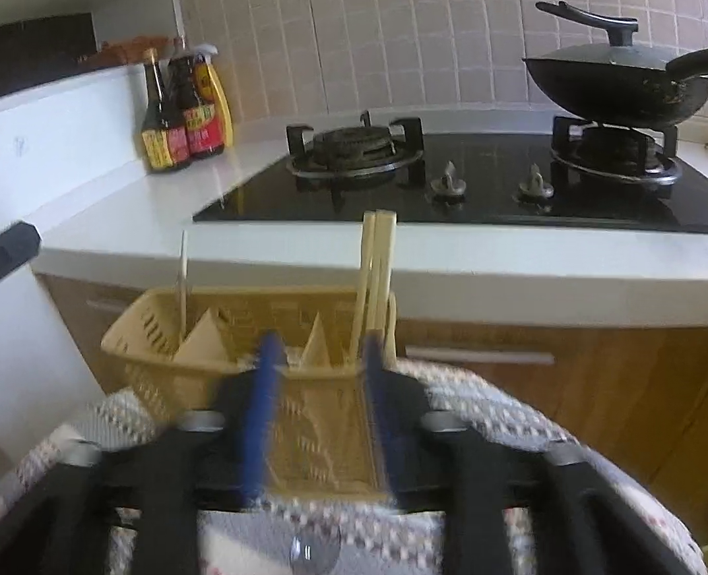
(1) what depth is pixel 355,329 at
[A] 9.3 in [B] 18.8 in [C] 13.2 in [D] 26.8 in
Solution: [A]
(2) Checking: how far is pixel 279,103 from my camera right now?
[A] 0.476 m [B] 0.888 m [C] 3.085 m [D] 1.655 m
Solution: [B]
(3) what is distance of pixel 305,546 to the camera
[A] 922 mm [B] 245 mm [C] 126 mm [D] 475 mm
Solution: [B]
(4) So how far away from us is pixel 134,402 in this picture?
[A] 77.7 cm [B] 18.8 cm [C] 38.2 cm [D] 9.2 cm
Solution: [C]
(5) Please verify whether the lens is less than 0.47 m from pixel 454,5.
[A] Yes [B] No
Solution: [B]
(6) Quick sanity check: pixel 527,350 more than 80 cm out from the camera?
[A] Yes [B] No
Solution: [B]
